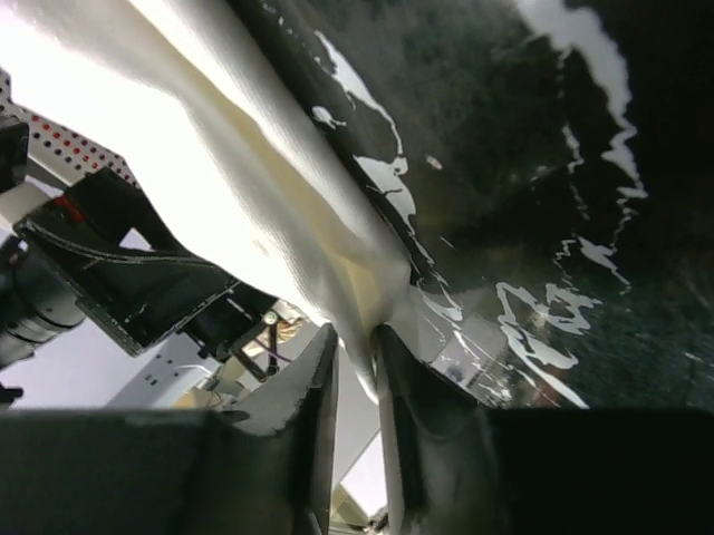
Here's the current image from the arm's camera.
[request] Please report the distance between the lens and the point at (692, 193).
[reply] 0.042 m.
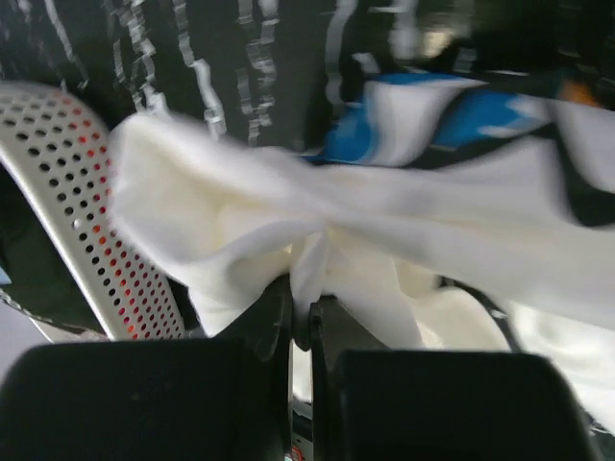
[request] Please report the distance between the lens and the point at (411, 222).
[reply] 0.125 m.
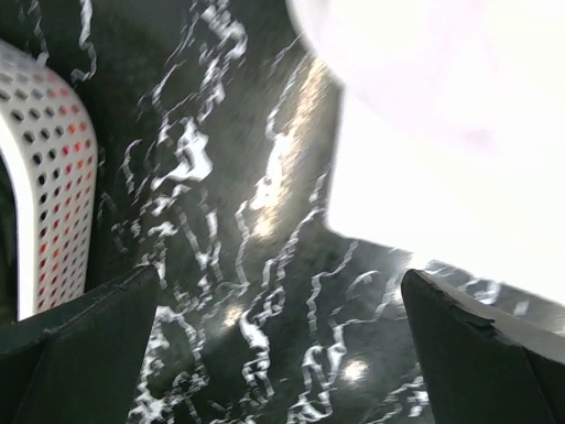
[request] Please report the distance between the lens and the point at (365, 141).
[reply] 0.241 m.
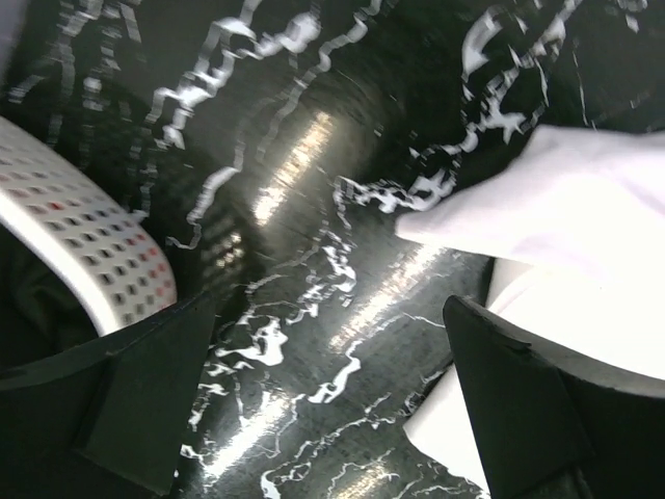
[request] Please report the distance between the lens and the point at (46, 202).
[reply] 0.203 m.
